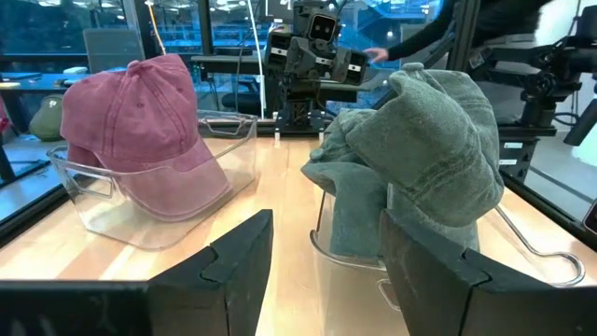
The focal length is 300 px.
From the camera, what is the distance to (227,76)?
1361 millimetres

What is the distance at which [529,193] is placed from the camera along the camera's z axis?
1.556ft

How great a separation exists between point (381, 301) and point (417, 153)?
0.161 meters

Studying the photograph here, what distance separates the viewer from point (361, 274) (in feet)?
1.023

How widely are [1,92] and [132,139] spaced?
2274 mm

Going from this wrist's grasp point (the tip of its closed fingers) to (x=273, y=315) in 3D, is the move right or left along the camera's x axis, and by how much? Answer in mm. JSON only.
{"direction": "left", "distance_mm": 34}

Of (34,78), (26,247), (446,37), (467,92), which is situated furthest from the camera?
(34,78)

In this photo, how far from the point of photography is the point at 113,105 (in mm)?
339

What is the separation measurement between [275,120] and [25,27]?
146.59 inches

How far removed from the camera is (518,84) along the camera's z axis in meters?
0.811

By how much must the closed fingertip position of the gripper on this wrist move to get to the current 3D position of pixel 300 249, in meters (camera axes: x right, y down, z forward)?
(-0.011, 0.071, 0.237)

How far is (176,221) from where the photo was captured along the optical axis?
38.7cm

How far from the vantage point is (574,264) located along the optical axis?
33.3cm

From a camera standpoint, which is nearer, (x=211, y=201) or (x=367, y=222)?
(x=367, y=222)

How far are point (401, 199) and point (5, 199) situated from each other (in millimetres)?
3022

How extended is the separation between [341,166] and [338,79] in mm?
351

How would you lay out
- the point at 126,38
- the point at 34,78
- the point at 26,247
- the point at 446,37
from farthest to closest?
1. the point at 126,38
2. the point at 34,78
3. the point at 446,37
4. the point at 26,247

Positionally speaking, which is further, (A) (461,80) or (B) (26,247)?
(B) (26,247)

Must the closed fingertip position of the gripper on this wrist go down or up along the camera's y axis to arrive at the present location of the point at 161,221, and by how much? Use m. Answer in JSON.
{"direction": "down", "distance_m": 0.044}

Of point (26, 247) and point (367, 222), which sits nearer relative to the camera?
point (367, 222)

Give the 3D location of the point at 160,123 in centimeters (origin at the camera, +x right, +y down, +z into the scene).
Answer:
(-17.4, -5.9, 37.3)

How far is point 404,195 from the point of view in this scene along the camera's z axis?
20.3cm

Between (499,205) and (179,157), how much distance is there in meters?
0.459

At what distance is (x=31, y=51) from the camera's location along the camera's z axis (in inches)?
121.46

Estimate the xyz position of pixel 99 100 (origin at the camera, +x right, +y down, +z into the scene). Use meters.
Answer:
(-0.225, -0.079, 0.334)

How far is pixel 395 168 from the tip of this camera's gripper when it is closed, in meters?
0.103

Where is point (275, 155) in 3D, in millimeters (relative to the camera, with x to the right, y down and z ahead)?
(-52, -33, 622)
